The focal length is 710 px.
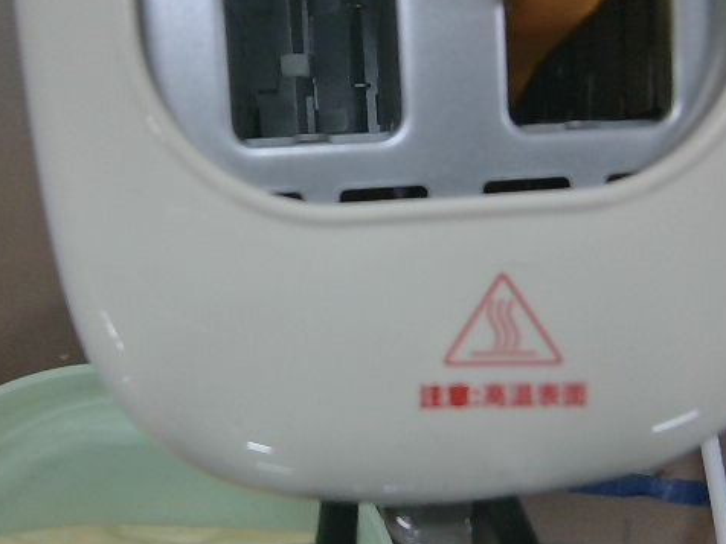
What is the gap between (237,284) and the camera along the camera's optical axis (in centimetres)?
10.8

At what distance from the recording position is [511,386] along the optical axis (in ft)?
0.358

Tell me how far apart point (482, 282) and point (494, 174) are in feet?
0.055

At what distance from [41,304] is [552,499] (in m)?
0.207

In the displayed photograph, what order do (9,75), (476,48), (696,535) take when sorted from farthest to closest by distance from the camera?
(696,535)
(9,75)
(476,48)

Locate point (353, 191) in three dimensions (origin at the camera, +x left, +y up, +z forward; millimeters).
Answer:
(2, 13, 109)

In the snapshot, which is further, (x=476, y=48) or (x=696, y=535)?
(x=696, y=535)

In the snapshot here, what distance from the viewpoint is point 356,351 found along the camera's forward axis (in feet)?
0.357

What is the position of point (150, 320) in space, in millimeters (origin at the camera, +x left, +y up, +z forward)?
(33, -7, 109)

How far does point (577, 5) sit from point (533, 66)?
0.016 meters

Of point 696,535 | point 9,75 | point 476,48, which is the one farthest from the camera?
point 696,535

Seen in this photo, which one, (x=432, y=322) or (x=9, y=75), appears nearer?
(x=432, y=322)

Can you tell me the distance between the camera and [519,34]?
0.368 feet

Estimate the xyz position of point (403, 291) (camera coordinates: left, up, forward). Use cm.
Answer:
(-0.6, -0.3, 10.8)

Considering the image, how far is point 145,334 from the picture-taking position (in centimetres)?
10.9

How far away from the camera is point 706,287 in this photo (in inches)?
4.28

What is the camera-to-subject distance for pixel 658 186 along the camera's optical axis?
0.351 ft

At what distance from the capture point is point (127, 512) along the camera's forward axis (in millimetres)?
263

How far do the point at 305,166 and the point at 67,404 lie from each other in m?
0.183

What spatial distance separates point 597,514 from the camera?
28.0 centimetres

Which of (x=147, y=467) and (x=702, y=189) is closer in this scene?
(x=702, y=189)

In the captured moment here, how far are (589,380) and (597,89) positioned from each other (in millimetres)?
48

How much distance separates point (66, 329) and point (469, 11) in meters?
0.208
